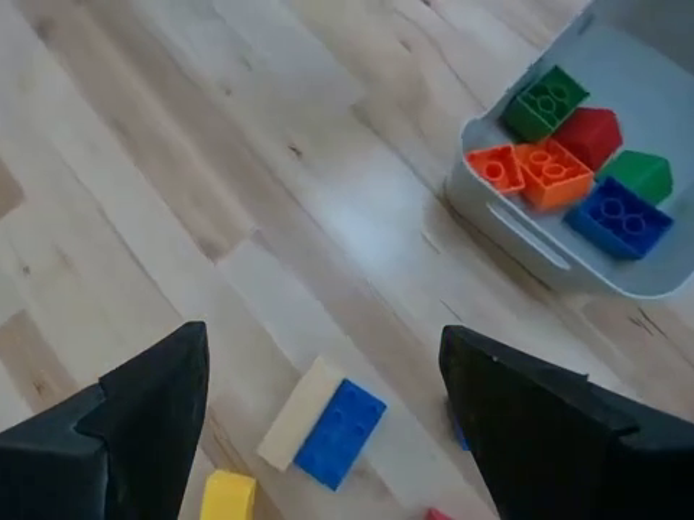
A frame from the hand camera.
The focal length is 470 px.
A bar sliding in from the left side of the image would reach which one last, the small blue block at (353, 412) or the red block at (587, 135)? The red block.
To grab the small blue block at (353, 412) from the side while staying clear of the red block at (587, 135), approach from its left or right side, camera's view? Left.
